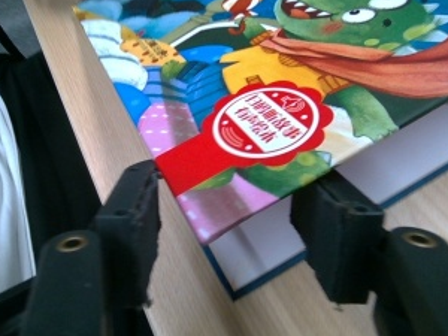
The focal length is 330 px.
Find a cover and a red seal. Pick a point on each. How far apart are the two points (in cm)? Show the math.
Cover: at (271, 73), depth ~ 10.7 cm
Red seal: at (265, 124), depth ~ 9.2 cm
Gap in the image plane ~ 1.9 cm
Depth gap = 10.7 - 9.2 = 1.5 cm
Straight-line distance = sqrt(gap in the image plane**2 + depth gap**2) = sqrt(1.9**2 + 1.5**2) = 2.4 cm
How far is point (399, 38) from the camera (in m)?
0.101
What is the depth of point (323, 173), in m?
0.081
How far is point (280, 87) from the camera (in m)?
0.100
